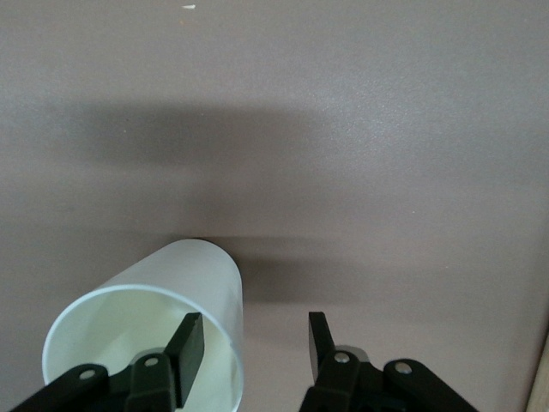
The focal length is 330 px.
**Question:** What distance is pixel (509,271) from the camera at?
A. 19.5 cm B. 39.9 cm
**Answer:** A

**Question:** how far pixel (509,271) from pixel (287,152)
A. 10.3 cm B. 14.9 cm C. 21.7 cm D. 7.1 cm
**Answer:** B

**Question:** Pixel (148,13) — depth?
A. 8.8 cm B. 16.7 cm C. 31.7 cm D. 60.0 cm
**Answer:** B

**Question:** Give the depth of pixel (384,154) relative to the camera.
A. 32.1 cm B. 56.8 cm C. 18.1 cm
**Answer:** C

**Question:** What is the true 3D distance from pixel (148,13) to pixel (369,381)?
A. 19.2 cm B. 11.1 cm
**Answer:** A

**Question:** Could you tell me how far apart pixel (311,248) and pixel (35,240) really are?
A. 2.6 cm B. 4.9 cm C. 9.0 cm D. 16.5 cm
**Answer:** D

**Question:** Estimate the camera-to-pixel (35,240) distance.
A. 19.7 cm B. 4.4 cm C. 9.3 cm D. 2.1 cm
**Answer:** A

